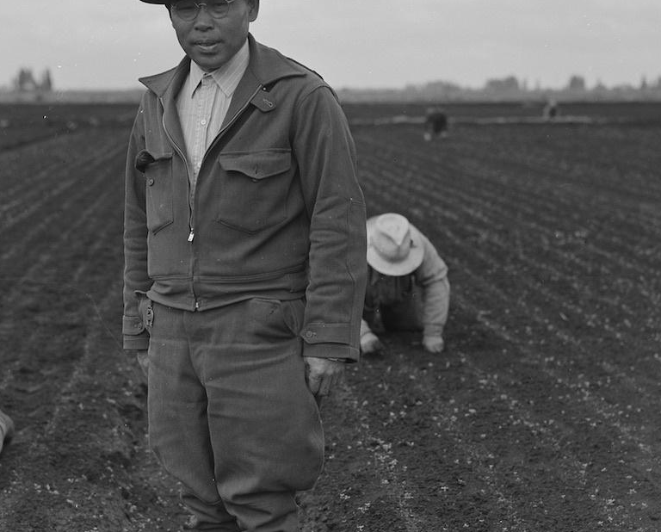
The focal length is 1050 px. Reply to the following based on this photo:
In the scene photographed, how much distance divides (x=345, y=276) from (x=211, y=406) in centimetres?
48

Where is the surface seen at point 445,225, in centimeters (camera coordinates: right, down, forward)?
(133, -48, 1245)

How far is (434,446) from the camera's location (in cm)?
512

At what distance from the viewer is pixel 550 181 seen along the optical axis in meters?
18.3

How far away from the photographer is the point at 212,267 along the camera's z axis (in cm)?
268

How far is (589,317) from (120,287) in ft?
12.9

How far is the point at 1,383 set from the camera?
6.12 metres

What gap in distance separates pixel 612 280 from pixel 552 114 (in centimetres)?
3192

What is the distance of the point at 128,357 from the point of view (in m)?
6.90

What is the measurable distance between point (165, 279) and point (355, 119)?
44.7 m

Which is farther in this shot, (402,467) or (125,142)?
(125,142)

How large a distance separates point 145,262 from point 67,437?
254cm

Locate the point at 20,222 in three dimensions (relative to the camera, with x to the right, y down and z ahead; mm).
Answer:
(-3860, -544, 12830)

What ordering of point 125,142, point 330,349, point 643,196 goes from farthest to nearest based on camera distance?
1. point 125,142
2. point 643,196
3. point 330,349

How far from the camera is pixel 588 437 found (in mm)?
5154

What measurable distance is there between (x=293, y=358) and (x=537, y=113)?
176ft

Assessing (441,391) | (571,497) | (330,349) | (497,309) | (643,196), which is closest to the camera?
(330,349)

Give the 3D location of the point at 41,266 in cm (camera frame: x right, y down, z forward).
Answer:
(-278, 0, 993)

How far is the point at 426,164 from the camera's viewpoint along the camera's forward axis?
69.6 feet

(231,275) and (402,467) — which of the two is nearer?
(231,275)

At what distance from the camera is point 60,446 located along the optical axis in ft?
16.8

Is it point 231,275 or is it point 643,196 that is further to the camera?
point 643,196

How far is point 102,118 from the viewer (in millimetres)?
45868
